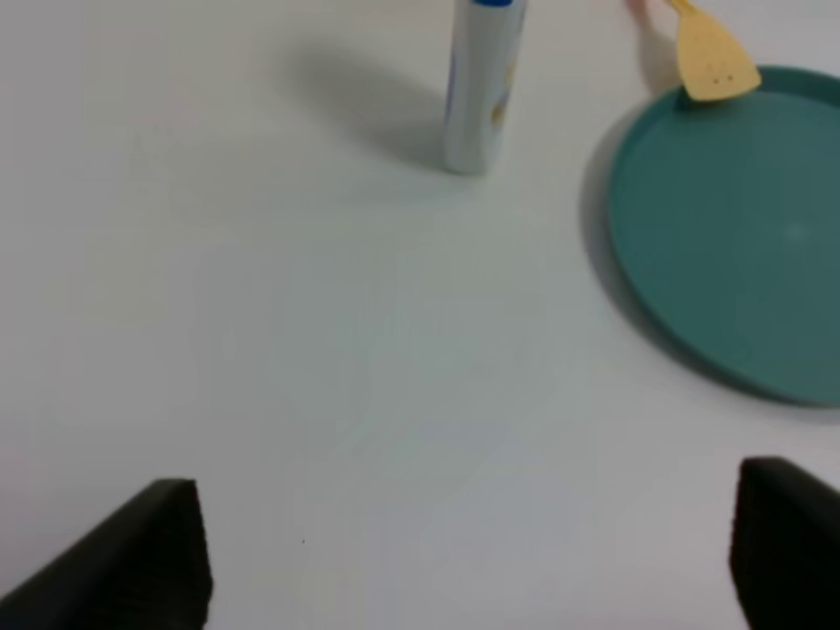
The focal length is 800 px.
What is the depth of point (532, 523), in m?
0.346
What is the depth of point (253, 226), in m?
0.416
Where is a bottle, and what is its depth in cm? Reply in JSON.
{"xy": [488, 25], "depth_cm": 35.5}
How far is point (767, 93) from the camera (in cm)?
49.2
